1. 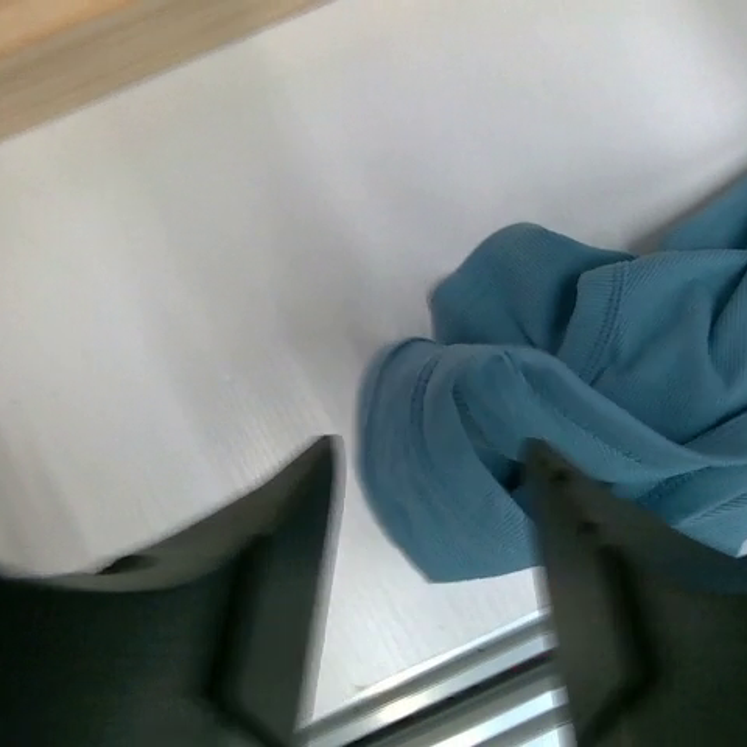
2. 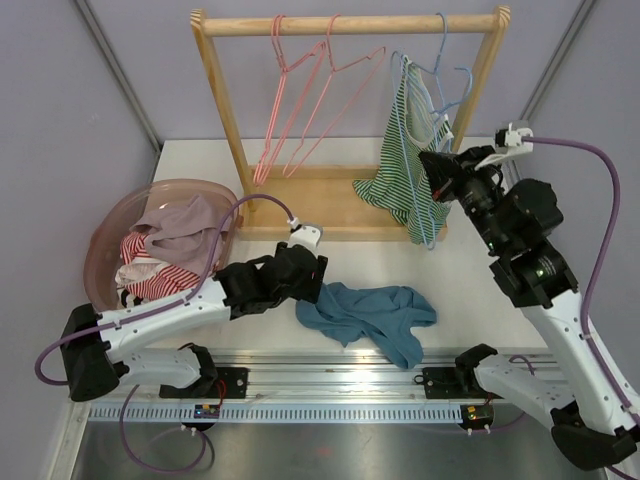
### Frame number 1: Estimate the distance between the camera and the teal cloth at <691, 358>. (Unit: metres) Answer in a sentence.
The estimated depth of the teal cloth at <691, 358> from the camera is 0.234 m.

